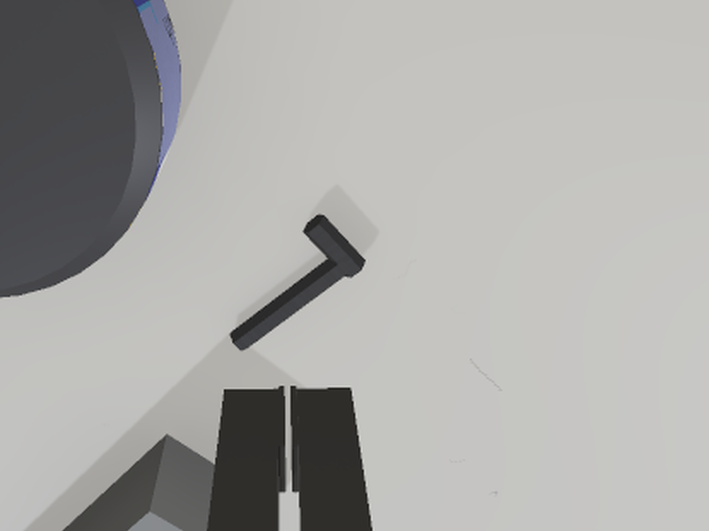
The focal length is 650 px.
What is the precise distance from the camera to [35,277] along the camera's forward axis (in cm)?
12.6

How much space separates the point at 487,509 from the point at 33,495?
0.489 feet

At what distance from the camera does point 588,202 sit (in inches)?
6.72

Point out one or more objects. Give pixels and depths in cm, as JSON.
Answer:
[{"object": "hex key", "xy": [308, 285], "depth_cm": 16.7}]

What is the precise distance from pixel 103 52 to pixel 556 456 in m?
0.177

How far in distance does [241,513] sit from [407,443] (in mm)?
115

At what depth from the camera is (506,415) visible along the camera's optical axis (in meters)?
0.202

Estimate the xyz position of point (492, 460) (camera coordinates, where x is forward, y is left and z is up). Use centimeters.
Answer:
(21.0, -4.3, -6.2)

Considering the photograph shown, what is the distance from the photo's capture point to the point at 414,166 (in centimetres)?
16.1

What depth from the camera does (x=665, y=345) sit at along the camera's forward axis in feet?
0.638

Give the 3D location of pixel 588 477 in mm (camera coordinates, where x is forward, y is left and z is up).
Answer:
(217, -75, -68)

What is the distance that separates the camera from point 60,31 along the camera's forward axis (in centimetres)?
10.6

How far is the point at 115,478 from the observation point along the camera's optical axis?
7.87 inches

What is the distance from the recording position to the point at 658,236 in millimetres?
177
